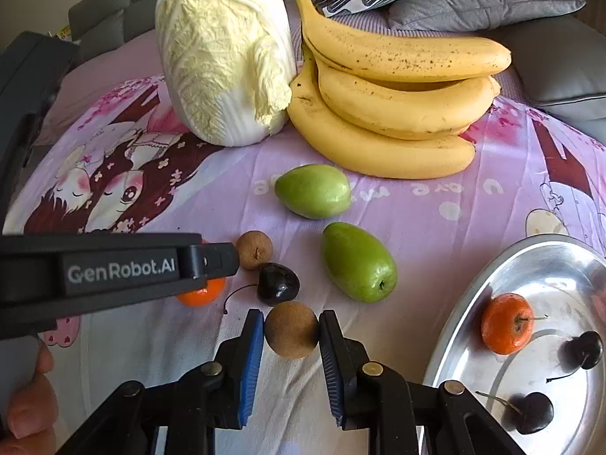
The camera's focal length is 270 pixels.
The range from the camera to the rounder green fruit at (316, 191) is 18 cm.
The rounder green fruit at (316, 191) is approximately 5 cm in width.
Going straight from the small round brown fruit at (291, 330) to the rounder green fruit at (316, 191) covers 10 cm.
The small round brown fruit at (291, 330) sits 11 cm from the camera.
